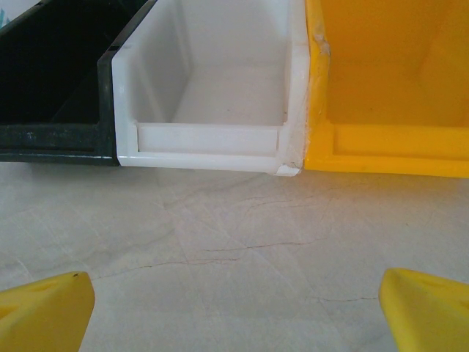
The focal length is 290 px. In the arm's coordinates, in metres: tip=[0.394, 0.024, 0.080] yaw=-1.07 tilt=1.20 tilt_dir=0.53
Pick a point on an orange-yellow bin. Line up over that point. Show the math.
Orange-yellow bin: pixel (390, 108)
Spot straight below the gripper: (245, 339)
Gap right in the image ≈ 0.130 m
Gap up in the image ≈ 0.171 m
Image right, in the arm's axes = (cos(yaw), sin(yaw)) = (cos(-1.07), sin(-1.07)) = (0.480, -0.877)
Image up, in the arm's axes = (-sin(yaw), cos(yaw)) = (0.877, 0.480)
Move = gap right · image right + gap up · image up = 0.130 · (0.480, -0.877) + 0.171 · (0.877, 0.480) = (0.212, -0.032) m
Goal = tip + move = (0.394, 0.024) + (0.212, -0.032) = (0.606, -0.008) m
Distance to move = √(0.212² + (-0.032)²) = 0.214 m
Lined up to begin with (within 0.02 m)? 0.214 ≥ 0.02, so no
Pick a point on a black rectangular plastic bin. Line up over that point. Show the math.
Black rectangular plastic bin: pixel (59, 48)
Spot straight below the gripper: (245, 339)
Gap right in the image ≈ -0.170 m
Gap up in the image ≈ 0.244 m
Image right, in the arm's axes = (cos(yaw), sin(yaw)) = (cos(-1.07), sin(-1.07)) = (0.480, -0.877)
Image up, in the arm's axes = (-sin(yaw), cos(yaw)) = (0.877, 0.480)
Move = gap right · image right + gap up · image up = -0.170 · (0.480, -0.877) + 0.244 · (0.877, 0.480) = (0.132, 0.266) m
Goal = tip + move = (0.394, 0.024) + (0.132, 0.266) = (0.526, 0.290) m
Distance to move = √(0.132² + 0.266²) = 0.297 m
Lined up to begin with (within 0.02 m)? 0.297 ≥ 0.02, so no
